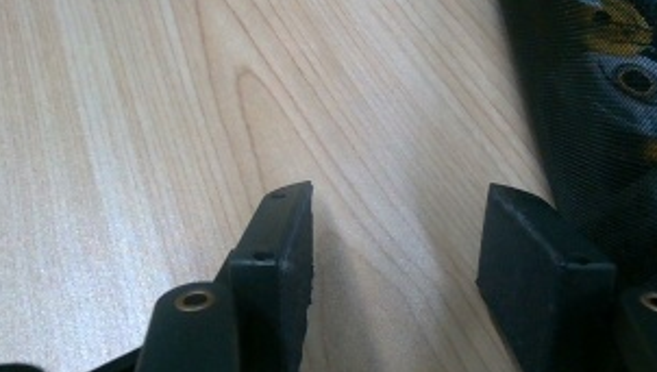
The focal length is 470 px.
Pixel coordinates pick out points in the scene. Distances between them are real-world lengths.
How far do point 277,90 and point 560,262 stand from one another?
0.097 m

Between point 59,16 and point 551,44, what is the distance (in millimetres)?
150

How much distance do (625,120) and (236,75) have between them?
0.104m

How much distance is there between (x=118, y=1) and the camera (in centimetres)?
16.0

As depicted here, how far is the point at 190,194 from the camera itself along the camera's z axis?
12.3cm

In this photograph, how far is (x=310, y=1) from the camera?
0.531 ft

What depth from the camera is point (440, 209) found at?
12.0cm

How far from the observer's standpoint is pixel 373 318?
106mm

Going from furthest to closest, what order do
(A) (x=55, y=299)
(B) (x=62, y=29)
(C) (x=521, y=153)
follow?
(B) (x=62, y=29) → (C) (x=521, y=153) → (A) (x=55, y=299)

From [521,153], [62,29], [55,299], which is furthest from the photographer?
[62,29]

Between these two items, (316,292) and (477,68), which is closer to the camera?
(316,292)

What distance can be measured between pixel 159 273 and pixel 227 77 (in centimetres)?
6.2

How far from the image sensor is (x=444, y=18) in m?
0.159

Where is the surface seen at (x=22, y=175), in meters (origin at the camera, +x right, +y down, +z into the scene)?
(-0.078, -0.003, 0.125)

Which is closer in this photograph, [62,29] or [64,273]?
[64,273]

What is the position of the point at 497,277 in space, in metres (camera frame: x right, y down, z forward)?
(0.033, 0.018, 0.089)

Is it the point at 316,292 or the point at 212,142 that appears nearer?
the point at 316,292

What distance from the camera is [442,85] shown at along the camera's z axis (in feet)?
0.468

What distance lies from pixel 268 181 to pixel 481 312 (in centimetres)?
6.2

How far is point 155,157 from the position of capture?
0.128 metres

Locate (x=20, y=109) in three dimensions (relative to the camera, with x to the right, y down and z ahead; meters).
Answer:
(-0.085, -0.021, 0.135)

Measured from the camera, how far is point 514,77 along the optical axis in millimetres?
145
